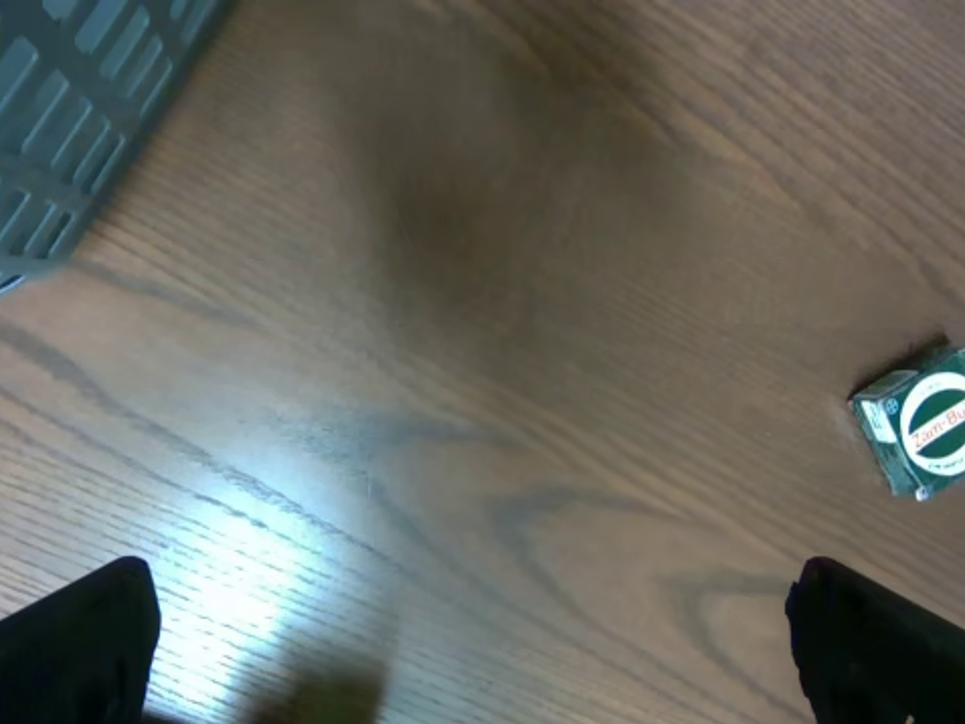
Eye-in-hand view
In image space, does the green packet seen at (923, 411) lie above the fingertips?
Yes.
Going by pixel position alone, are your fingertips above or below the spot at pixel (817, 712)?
Above.
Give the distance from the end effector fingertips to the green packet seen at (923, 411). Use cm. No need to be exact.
Approx. 35 centimetres.
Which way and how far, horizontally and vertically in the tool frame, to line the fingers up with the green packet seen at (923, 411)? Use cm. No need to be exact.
25 centimetres to the right, 10 centimetres down.
